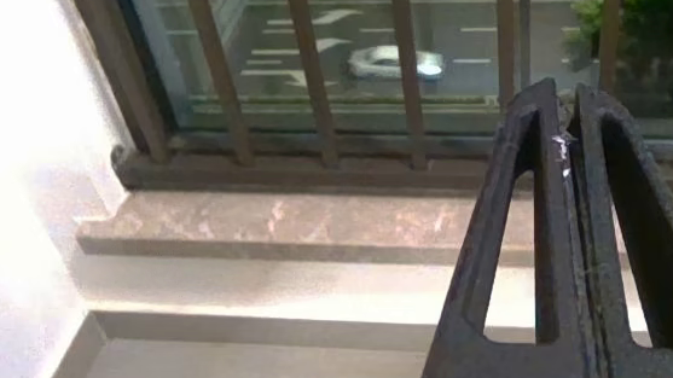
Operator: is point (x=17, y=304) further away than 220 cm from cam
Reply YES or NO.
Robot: NO
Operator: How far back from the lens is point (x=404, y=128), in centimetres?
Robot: 111.8 cm
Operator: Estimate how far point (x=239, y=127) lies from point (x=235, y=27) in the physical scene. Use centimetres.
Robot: 13.9 cm
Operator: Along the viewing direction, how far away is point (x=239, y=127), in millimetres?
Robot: 1123 mm
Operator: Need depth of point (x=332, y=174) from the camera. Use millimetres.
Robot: 1139 mm
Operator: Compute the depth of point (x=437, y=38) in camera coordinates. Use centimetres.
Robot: 99.3 cm
